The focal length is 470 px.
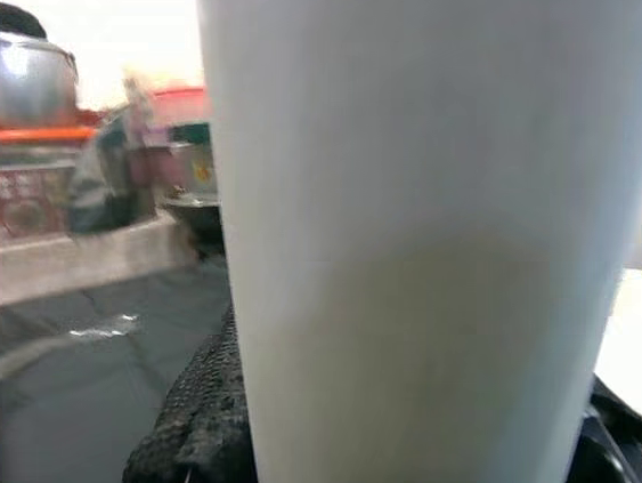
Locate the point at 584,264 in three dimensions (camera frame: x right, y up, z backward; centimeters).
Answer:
(2.9, -0.3, -5.1)

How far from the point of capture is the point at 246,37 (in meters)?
0.050

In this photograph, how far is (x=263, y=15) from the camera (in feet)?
0.156

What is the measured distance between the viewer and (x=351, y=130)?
1.85 inches

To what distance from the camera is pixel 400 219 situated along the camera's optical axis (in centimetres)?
4.8

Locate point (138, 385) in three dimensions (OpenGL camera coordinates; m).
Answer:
(-0.196, -0.154, -0.503)

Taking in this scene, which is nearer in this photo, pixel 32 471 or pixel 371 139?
pixel 371 139

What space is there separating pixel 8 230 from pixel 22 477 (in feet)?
2.978

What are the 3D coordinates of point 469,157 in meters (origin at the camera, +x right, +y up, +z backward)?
(0.014, 0.008, -0.045)

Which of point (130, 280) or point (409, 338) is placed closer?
point (409, 338)

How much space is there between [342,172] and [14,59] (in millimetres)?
1345

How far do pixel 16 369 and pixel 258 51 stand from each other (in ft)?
2.036

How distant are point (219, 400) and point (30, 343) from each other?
658mm

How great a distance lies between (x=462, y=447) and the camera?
0.192 ft

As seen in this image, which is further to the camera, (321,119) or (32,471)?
(32,471)

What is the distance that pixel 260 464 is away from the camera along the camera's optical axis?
0.062 metres

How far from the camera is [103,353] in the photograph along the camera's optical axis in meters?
0.572

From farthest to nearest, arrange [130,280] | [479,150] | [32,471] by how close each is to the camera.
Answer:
[130,280], [32,471], [479,150]

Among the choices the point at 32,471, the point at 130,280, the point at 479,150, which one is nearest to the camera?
the point at 479,150

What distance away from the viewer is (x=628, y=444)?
6.1 cm

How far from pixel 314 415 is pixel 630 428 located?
0.142 ft

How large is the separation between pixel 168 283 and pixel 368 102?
0.812 meters

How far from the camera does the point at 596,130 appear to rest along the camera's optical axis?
1.77 inches
